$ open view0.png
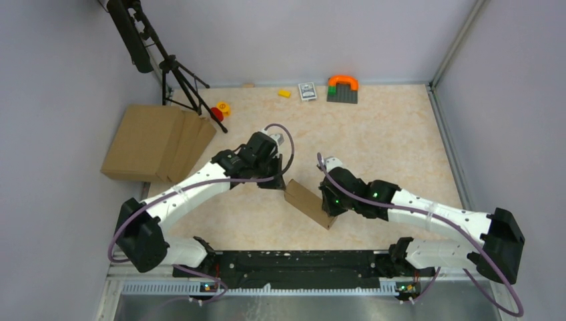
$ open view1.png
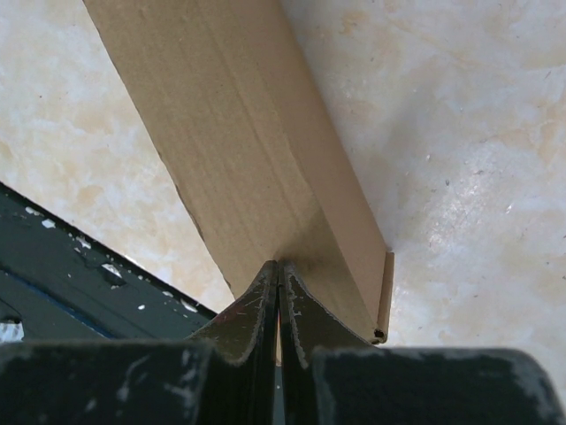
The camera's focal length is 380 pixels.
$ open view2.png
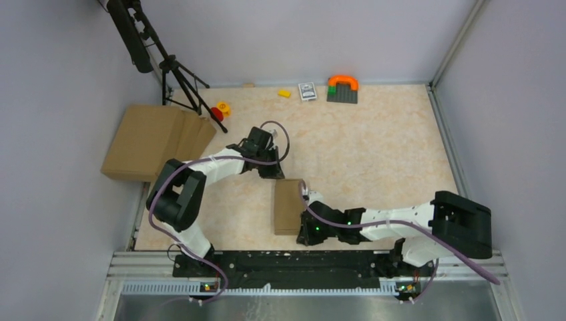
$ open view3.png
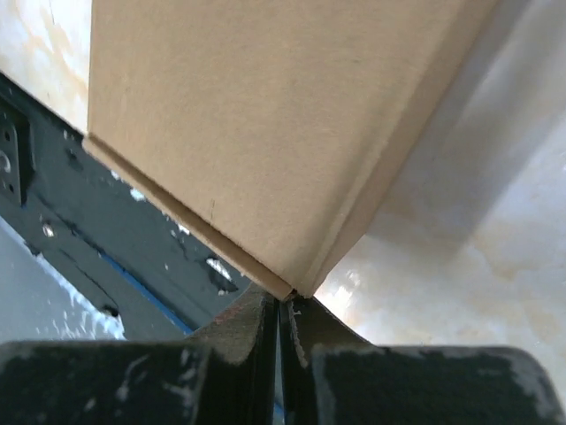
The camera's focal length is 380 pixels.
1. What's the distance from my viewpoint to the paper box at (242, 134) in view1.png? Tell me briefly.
I'd estimate 140 mm.
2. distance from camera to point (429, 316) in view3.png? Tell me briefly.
The camera is 138 mm from point (429, 316) in view3.png.
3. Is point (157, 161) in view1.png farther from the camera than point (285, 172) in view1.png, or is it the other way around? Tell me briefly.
Looks like point (157, 161) in view1.png.
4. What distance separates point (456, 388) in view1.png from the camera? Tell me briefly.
Roughly 31 mm from the viewpoint.
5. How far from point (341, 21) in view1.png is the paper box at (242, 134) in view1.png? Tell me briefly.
They're about 114 mm apart.
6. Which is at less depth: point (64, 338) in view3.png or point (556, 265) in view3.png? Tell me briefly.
Point (556, 265) in view3.png, I think.
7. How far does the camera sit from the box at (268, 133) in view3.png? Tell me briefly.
About 100 mm from the camera.
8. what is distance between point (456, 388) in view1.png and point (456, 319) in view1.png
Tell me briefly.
The distance is about 231 mm.
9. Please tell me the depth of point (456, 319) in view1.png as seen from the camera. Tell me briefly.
235 mm.
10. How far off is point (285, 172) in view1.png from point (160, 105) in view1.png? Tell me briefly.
It comes to 54 mm.
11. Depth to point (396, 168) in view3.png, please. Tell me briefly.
Around 119 mm.
